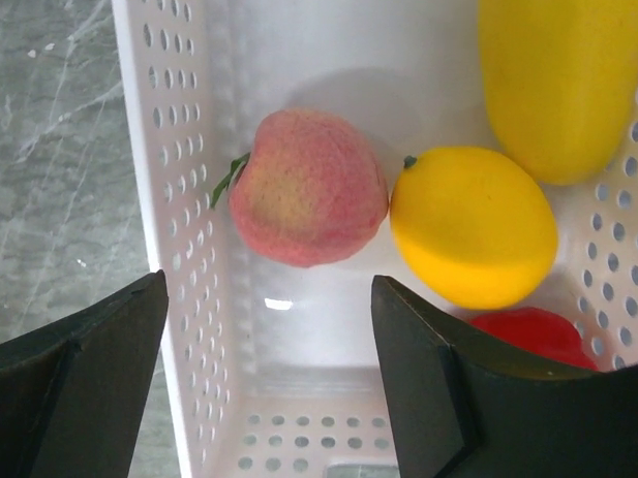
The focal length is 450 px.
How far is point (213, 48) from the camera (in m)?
0.23
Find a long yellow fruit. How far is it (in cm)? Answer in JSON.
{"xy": [560, 29], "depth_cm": 16.7}
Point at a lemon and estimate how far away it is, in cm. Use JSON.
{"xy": [475, 232], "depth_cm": 19.0}
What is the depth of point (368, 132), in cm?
23.3
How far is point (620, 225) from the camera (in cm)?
20.2
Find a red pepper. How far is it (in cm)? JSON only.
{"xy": [533, 328], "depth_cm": 21.9}
